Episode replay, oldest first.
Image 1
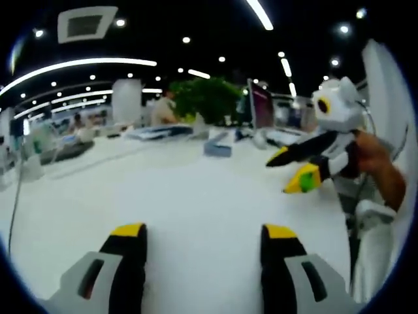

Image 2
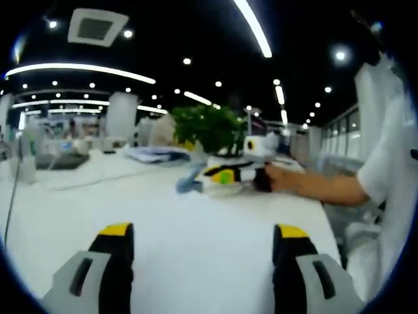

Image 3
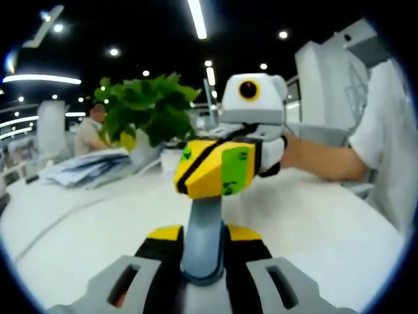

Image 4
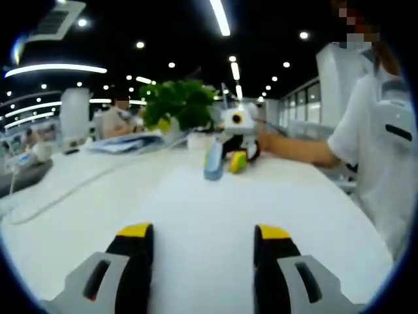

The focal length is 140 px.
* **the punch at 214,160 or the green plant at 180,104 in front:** the punch
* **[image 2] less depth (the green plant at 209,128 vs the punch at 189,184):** the punch
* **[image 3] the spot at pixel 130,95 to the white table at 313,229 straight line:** 39.2 cm
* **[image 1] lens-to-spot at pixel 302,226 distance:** 11.2 cm
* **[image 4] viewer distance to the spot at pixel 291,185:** 21.0 cm
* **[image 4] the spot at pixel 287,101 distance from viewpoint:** 508.1 cm
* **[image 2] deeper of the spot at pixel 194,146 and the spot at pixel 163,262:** the spot at pixel 194,146
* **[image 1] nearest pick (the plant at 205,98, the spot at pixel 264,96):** the plant at 205,98
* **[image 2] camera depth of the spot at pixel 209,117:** 53.6 cm
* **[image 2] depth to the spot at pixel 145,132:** 182.5 cm
